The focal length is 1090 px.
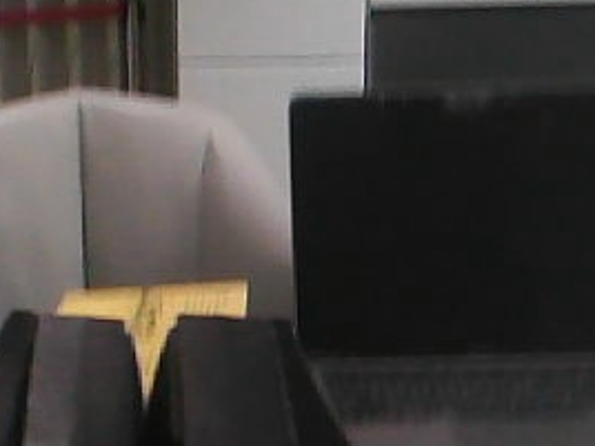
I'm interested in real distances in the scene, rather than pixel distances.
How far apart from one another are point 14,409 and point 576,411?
74.5 centimetres

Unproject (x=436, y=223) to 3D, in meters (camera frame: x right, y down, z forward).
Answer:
(0.108, -0.001, 0.885)

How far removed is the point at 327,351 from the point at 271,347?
775 mm

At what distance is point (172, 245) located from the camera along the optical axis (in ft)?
4.01

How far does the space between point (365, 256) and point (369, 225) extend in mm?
25

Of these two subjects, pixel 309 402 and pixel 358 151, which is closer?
pixel 309 402

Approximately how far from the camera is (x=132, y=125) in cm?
122.2

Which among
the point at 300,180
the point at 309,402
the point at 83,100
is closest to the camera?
the point at 309,402

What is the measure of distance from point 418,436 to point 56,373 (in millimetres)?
671

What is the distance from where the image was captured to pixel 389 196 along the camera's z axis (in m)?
0.88

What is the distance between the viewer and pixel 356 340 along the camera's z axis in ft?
2.90

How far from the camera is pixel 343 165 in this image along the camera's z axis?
870 mm

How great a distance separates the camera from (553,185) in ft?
2.94

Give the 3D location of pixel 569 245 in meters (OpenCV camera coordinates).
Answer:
(0.212, 0.016, 0.903)

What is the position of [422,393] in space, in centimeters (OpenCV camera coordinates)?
(8.9, 12.3, 82.3)

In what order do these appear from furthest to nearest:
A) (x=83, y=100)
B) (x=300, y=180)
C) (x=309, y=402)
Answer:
(x=83, y=100) > (x=300, y=180) > (x=309, y=402)

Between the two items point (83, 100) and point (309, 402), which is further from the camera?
point (83, 100)

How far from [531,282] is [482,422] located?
16.3 cm

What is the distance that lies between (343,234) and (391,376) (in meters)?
0.11

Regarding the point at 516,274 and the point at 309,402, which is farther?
the point at 516,274

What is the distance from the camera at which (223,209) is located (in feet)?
3.94

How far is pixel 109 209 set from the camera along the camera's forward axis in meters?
1.22

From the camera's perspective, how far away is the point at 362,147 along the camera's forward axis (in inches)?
34.28
